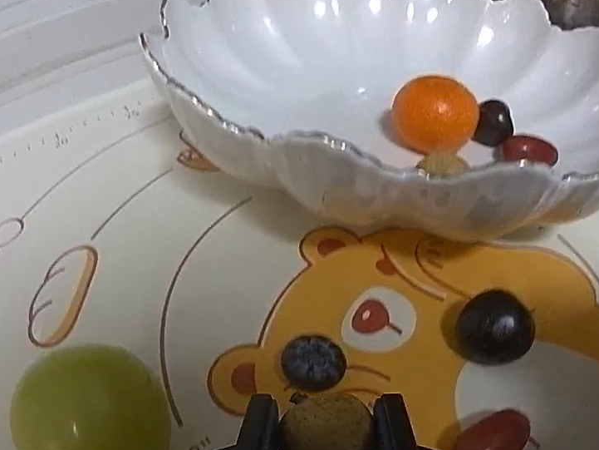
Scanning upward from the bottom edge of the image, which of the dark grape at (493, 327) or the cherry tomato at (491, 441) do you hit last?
the dark grape
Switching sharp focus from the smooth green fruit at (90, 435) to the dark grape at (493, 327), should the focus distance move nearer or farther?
farther
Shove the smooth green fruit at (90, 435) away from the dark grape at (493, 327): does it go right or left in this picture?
left
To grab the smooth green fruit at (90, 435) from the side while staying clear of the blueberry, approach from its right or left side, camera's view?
left
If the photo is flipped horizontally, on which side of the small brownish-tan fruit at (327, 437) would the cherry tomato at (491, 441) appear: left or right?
left
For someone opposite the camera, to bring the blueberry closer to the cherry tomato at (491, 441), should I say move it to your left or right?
left
